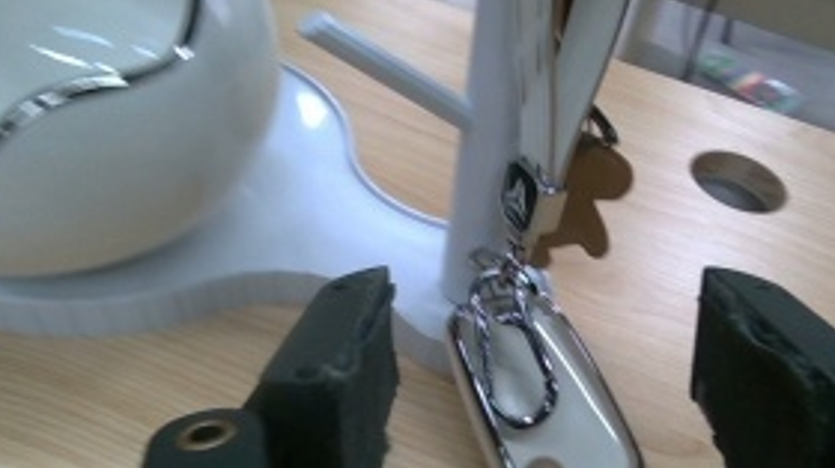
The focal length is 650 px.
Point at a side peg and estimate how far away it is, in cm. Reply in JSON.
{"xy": [377, 67], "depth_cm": 14.7}
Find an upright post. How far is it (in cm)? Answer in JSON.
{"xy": [505, 105], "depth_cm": 16.5}
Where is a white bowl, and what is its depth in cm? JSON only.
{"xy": [28, 61], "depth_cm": 21.5}
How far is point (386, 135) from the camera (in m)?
0.30
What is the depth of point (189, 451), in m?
0.06
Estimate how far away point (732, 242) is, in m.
0.29
